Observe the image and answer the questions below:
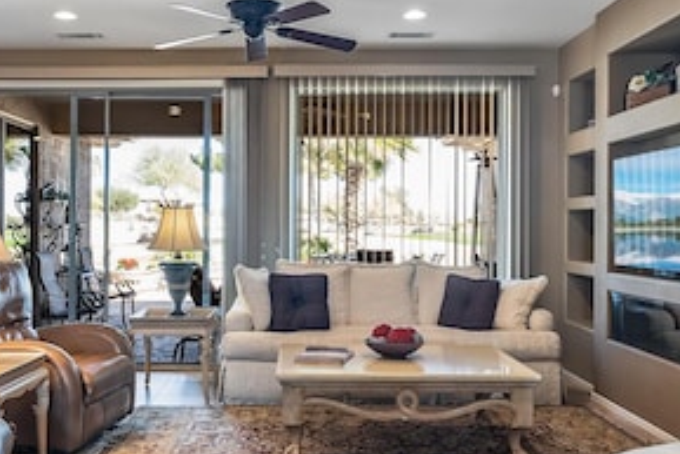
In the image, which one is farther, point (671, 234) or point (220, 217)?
point (220, 217)

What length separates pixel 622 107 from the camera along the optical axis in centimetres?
511

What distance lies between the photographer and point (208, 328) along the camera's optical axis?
5094 mm

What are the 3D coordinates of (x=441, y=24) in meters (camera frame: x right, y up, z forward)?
(0.74, 1.50, 5.48)

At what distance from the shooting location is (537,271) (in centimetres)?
634

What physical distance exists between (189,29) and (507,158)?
9.35 ft

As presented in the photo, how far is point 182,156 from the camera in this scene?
6.51 m

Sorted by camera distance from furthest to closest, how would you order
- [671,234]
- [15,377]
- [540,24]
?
[540,24]
[671,234]
[15,377]

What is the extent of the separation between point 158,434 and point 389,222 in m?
2.97

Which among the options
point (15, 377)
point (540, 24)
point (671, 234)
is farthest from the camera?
point (540, 24)

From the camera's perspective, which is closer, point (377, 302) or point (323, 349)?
point (323, 349)

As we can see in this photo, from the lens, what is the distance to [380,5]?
494cm

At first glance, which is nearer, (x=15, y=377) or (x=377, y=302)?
(x=15, y=377)

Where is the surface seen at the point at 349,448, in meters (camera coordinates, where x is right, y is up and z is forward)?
(0.05, -1.24, 4.09)

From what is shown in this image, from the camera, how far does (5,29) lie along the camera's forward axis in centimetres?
545

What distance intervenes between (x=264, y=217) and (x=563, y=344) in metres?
2.71

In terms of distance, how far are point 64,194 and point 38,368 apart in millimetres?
3456

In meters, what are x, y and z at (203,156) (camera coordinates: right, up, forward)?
(-1.22, 0.63, 6.43)

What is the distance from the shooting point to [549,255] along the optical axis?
633cm

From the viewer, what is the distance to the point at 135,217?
6597 mm

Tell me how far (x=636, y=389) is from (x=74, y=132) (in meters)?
4.93

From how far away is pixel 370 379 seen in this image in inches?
147

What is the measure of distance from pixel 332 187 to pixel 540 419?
2.66 m
